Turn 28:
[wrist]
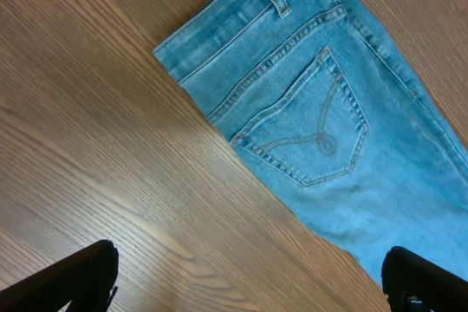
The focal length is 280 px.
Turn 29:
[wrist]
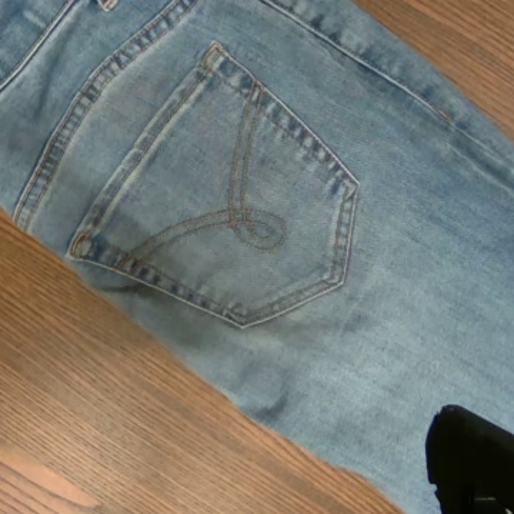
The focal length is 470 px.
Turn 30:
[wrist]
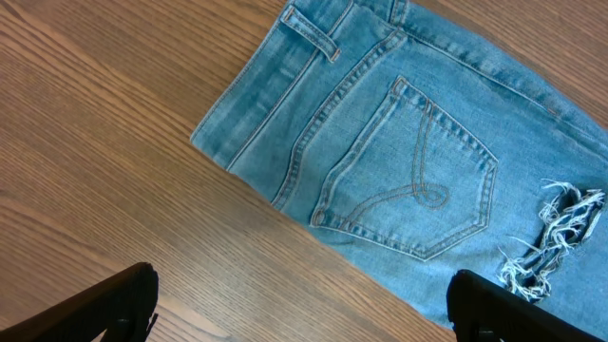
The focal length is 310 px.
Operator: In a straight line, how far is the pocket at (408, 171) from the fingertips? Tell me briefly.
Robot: Approximately 21.5 cm.
